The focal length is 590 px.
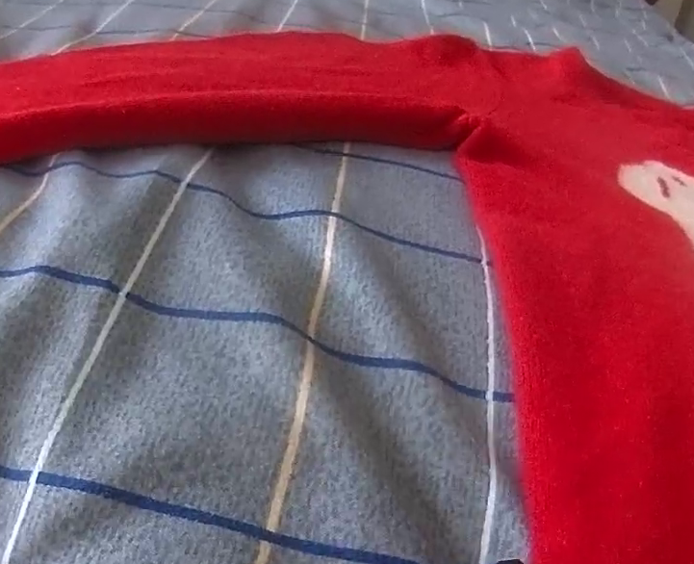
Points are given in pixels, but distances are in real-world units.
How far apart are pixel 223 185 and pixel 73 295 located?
0.222 feet

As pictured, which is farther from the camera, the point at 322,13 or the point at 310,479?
the point at 322,13

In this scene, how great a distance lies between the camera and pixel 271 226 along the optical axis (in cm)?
17.3

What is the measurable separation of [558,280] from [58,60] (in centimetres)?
22.3

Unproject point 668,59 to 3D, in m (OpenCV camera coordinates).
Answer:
(0.485, -0.344, 0.746)

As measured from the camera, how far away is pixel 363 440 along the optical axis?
0.123m

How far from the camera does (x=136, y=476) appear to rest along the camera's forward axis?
10.4 centimetres

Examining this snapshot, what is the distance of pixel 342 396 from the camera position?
13.0 cm

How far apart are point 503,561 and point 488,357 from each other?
0.061 meters

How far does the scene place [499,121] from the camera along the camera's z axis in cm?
27.7

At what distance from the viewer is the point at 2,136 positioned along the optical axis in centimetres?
17.2

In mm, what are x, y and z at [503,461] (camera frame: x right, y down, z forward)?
(37, 39, 129)

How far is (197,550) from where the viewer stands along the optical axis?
0.096 metres

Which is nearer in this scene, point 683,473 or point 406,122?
point 683,473

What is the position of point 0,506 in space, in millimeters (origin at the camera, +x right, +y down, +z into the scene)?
(-65, 42, 93)

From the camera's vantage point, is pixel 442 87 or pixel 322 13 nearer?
pixel 442 87

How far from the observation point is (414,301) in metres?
0.162

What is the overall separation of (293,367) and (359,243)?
52 mm

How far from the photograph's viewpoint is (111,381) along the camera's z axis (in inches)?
4.69

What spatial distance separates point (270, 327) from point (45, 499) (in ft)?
0.213

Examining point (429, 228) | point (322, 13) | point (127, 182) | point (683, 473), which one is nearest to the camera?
point (683, 473)

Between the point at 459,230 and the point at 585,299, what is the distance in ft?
0.157

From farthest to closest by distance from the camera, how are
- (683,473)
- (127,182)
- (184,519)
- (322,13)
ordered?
(322,13), (127,182), (683,473), (184,519)
